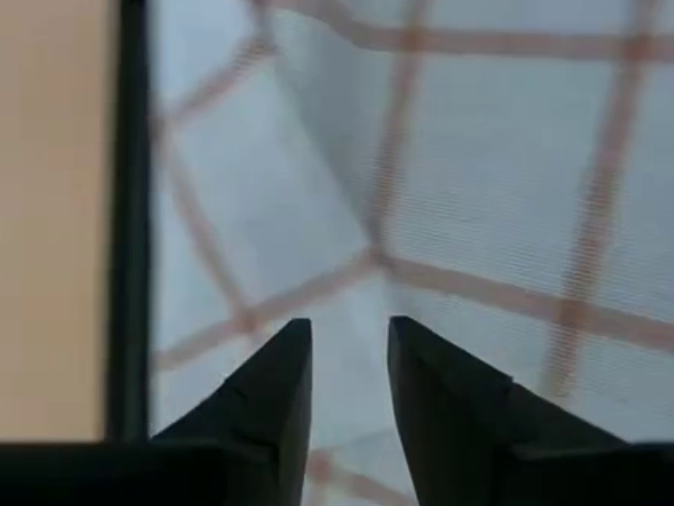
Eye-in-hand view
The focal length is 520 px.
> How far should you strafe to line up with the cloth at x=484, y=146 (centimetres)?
3.7 right
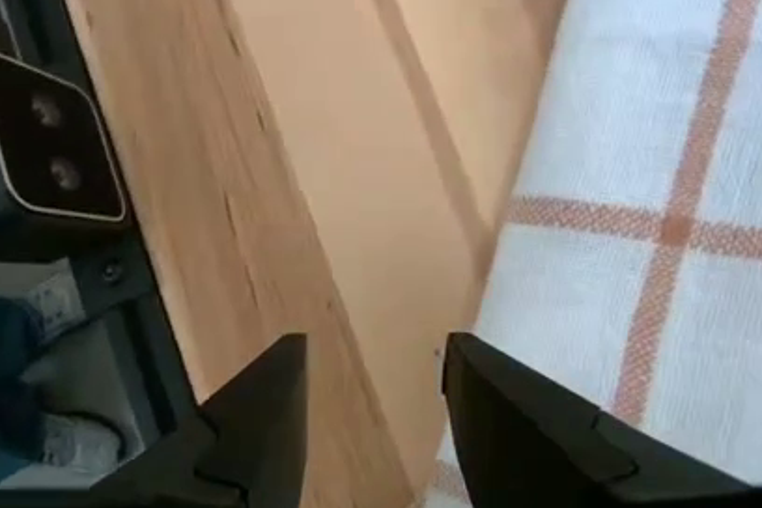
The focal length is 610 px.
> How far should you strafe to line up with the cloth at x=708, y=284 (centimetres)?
8.1 right
